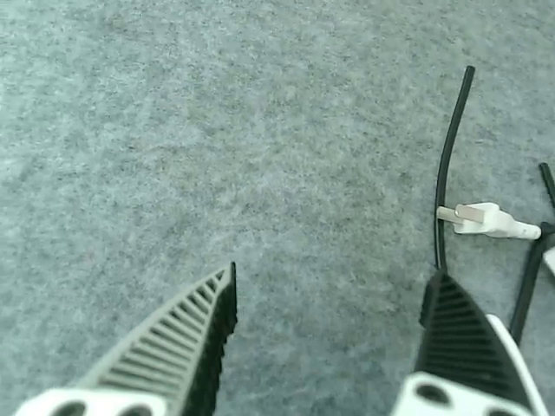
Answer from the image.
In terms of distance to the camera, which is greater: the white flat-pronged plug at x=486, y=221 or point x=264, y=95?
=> Point x=264, y=95
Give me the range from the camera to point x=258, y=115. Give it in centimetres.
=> 21.6 cm
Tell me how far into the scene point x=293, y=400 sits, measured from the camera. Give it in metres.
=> 0.157 m
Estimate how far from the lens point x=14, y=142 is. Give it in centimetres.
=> 18.4 cm
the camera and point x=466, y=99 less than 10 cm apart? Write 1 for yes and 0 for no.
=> 0
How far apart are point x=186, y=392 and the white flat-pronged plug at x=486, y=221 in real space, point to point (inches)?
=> 6.5 in
